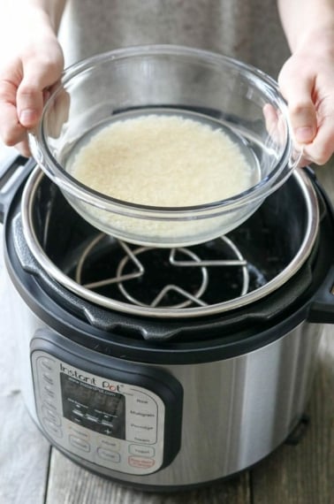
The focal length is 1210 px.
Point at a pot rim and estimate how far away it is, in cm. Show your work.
Pixel: (170, 310)
Opposite edges: (34, 257), (305, 260)
Span in the image = √((305 - 34)² + (260 - 257)²) = 271 px
True span ≈ 20.6 cm
Distance = focal length × true span / span in the image = 1210 × 20.6 / 271 = 92.0 cm
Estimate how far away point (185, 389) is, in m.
0.921
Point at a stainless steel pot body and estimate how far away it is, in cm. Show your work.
Pixel: (208, 408)
Opposite edges: (28, 408), (307, 400)
Span in the image = √((307 - 28)² + (408 - 400)²) = 279 px
True span ≈ 22.2 cm
Distance = focal length × true span / span in the image = 1210 × 22.2 / 279 = 96.3 cm
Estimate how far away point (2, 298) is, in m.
1.183
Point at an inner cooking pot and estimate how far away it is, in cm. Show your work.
Pixel: (223, 288)
Opposite edges: (29, 248), (315, 251)
Span in the image = √((315 - 29)² + (251 - 248)²) = 286 px
True span ≈ 25.3 cm
Distance = focal length × true span / span in the image = 1210 × 25.3 / 286 = 107.0 cm
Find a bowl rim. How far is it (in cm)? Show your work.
Pixel: (146, 209)
Opposite edges: (29, 138), (291, 140)
Span in the image = √((291 - 29)² + (140 - 138)²) = 262 px
True span ≈ 19.7 cm
Distance = focal length × true span / span in the image = 1210 × 19.7 / 262 = 91.0 cm
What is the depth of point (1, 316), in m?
1.163
